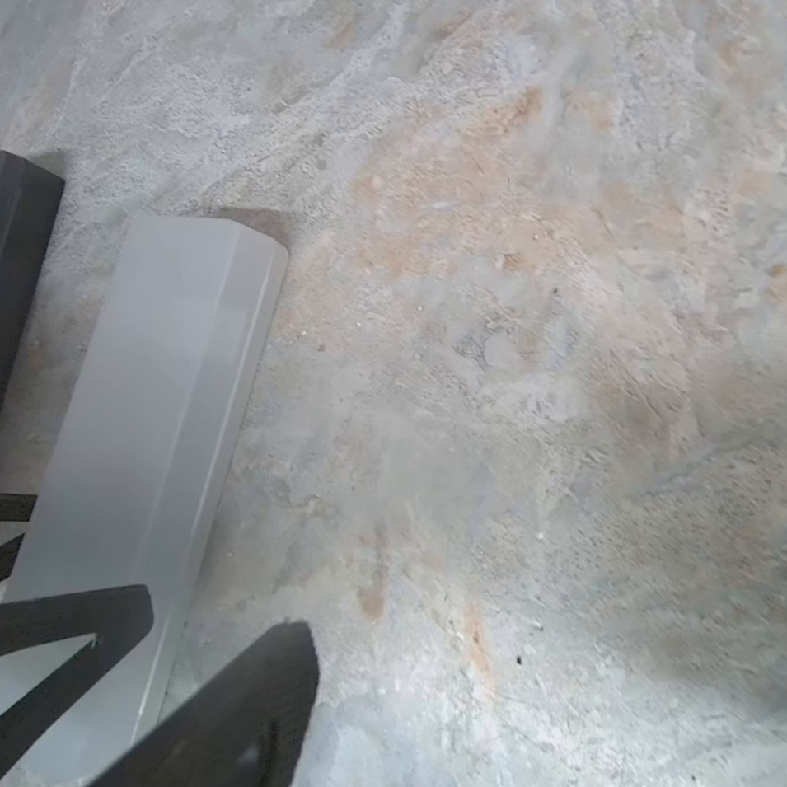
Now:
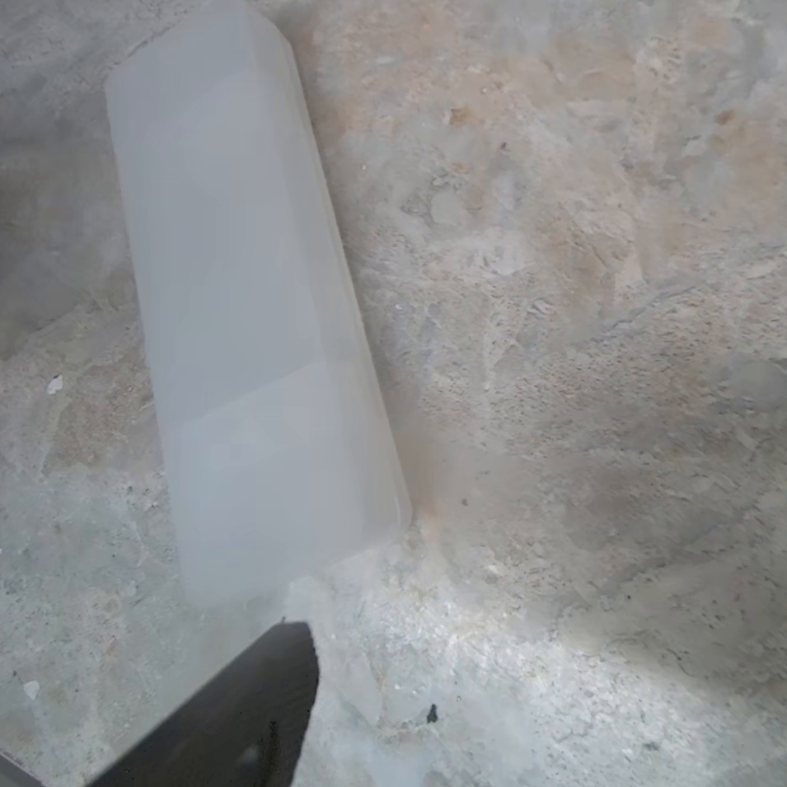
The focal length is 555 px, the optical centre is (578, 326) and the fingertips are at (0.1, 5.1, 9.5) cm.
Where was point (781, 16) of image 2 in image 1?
out of view
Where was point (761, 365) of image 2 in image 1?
out of view
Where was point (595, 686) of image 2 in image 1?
out of view
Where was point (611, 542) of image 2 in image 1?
[673, 714]
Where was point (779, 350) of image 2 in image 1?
out of view
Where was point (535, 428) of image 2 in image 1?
[590, 584]
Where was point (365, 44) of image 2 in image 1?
[422, 190]
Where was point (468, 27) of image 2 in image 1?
[520, 175]
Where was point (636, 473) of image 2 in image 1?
[697, 639]
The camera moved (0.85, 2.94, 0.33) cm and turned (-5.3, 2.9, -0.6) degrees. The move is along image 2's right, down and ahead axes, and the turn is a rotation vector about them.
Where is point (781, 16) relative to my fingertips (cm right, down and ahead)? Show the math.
In image 1: out of view, so can't triangulate
Estimated depth ≈ 17.8 cm
Right of the camera ≈ 6.5 cm
Down from the camera ≈ -9.3 cm
Offset = (right, down, depth) - fingertips = (6.5, -9.3, 17.8) - (0.1, 5.1, 9.5) = (6.4, -14.4, 8.3) cm
Between the fingers? no
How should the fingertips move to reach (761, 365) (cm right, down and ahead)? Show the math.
In image 1: out of view, so can't triangulate
Estimated depth ≈ 16.3 cm
Right of the camera = (x - centre x) × depth / focal length = (761 - 578) × 16.3 / 555 = 5.4 cm
Down from the camera = (y - centre y) × depth / focal length = (365 - 326) × 16.3 / 555 = 1.1 cm
Offset = (right, down, depth) - fingertips = (5.4, 1.1, 16.3) - (0.1, 5.1, 9.5) = (5.3, -4.0, 6.8) cm
Between the fingers? no
